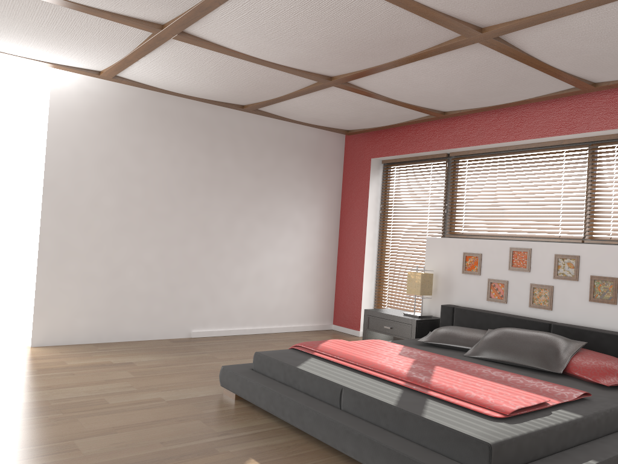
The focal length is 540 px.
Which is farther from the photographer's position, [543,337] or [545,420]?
[543,337]

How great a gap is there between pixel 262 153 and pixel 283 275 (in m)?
1.43

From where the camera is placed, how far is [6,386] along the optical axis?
11.4 ft

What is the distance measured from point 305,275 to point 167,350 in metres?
2.06

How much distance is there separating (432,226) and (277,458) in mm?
3622

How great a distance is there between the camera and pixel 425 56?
141 inches

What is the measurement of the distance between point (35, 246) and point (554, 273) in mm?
4440

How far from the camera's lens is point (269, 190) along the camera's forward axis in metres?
6.07

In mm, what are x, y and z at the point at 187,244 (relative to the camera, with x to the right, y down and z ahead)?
(-1243, 127, 5497)

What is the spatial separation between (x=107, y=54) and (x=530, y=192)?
3.75 m

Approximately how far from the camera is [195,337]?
5549 mm

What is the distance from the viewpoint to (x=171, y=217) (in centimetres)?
538

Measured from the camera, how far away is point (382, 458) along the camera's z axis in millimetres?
2406

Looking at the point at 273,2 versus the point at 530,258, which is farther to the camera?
the point at 530,258

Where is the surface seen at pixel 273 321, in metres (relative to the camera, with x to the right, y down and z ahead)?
(-0.41, 1.03, 6.16)

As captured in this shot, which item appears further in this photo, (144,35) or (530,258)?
(530,258)

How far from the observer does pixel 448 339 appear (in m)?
4.18

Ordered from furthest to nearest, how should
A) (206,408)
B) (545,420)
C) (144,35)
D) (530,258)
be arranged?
1. (530,258)
2. (144,35)
3. (206,408)
4. (545,420)

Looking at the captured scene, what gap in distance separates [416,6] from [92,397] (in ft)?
9.89

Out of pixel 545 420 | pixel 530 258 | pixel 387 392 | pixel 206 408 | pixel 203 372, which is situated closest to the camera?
pixel 545 420

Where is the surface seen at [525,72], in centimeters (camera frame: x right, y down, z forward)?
(152, -112, 375)

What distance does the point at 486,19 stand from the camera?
9.83 ft

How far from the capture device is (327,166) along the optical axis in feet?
21.5
